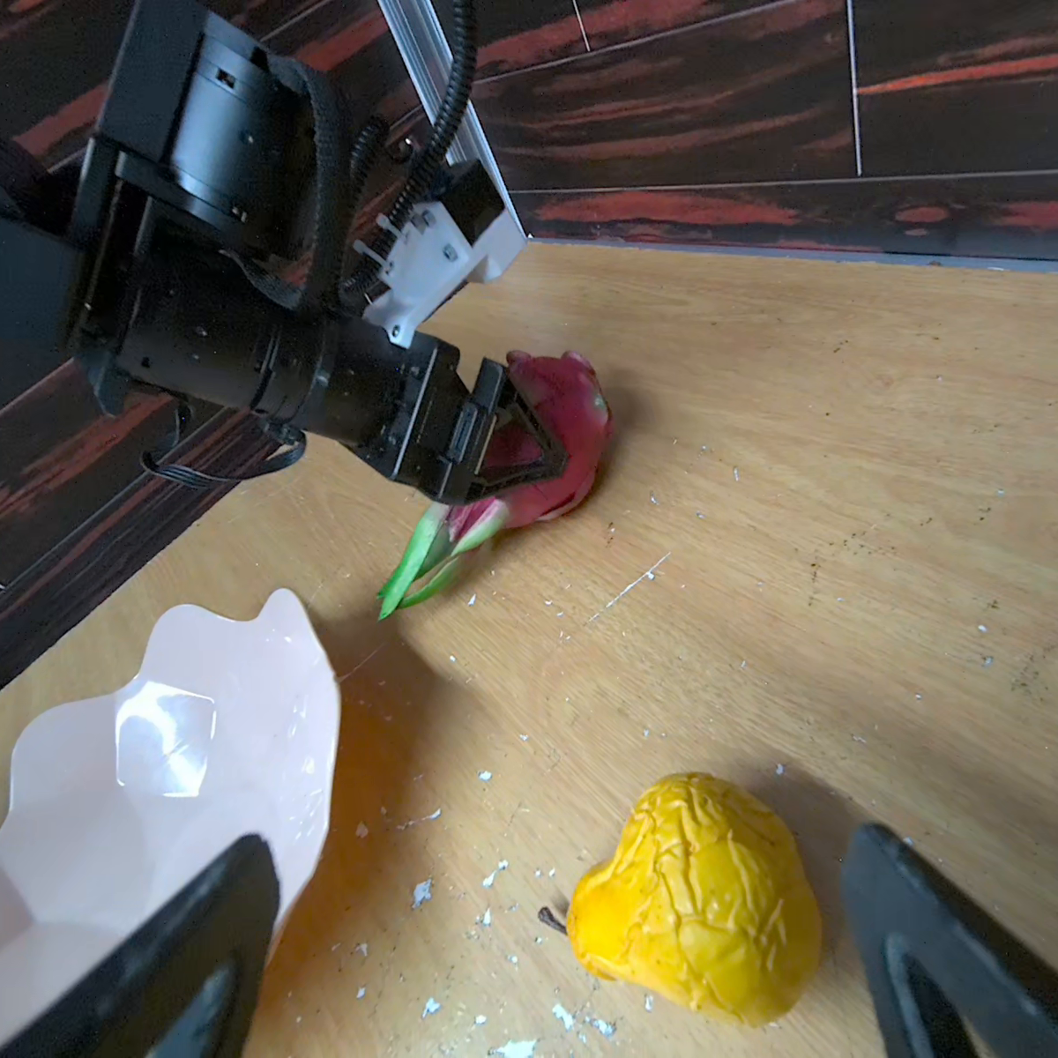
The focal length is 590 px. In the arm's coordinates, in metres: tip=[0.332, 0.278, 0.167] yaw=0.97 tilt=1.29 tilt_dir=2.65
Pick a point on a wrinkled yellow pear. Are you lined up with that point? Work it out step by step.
Wrinkled yellow pear: pixel (698, 898)
Where the gripper would land if it went straight down: (705, 1006)
Error right in the image ≈ 0.005 m
Error up in the image ≈ 0.021 m
Image right, in the arm's axes = (cos(yaw), sin(yaw)) = (cos(0.97), sin(0.97)) = (0.565, 0.825)
Image up, in the arm's axes = (-sin(yaw), cos(yaw)) = (-0.825, 0.565)
Move = error right · image right + error up · image up = 0.005 · (0.565, 0.825) + 0.021 · (-0.825, 0.565) = (-0.015, 0.016) m
Target = tip + move = (0.332, 0.278) + (-0.015, 0.016) = (0.317, 0.294) m
Distance to move = √((-0.015)² + 0.016²) = 0.022 m
Lined up (within 0.02 m)? 0.022 ≥ 0.02, so no
